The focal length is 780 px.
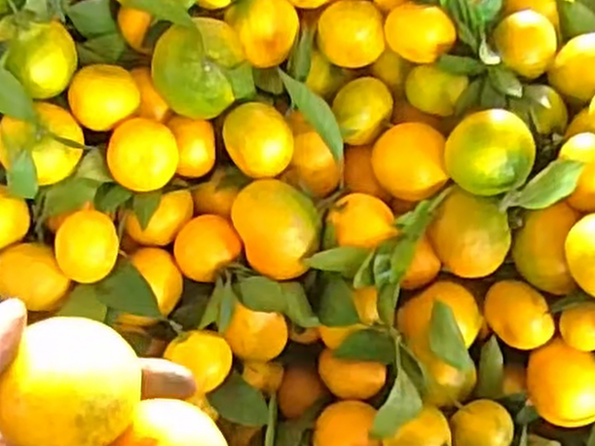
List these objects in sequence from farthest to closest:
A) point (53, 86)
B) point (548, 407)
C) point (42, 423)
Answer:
point (548, 407)
point (53, 86)
point (42, 423)

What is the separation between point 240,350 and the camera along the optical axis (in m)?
0.608

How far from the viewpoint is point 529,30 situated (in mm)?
631

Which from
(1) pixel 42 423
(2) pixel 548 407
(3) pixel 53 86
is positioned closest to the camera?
(1) pixel 42 423

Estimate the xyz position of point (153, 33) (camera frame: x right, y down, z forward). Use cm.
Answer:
(-11.5, -15.1, 61.8)

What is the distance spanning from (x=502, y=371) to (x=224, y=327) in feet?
0.805

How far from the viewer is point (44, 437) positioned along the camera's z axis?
9.69 inches

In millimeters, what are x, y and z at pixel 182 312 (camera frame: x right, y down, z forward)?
(-94, 73, 630)

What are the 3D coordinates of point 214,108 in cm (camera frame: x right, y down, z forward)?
(-6.4, -8.8, 60.3)

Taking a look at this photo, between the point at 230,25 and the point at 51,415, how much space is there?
437mm

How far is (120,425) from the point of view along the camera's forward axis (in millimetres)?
261

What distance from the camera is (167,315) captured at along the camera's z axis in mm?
613

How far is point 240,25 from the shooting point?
622mm

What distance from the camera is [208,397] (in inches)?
24.23

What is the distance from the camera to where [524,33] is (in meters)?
0.630

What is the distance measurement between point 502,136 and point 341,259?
0.146 meters

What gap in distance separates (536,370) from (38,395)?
0.490m

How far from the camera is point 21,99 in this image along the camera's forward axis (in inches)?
21.87

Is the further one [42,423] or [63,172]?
[63,172]

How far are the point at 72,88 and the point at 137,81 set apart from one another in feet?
0.194

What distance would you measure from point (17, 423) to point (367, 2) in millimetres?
467

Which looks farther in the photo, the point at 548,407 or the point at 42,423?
the point at 548,407

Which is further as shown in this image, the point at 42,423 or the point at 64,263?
the point at 64,263
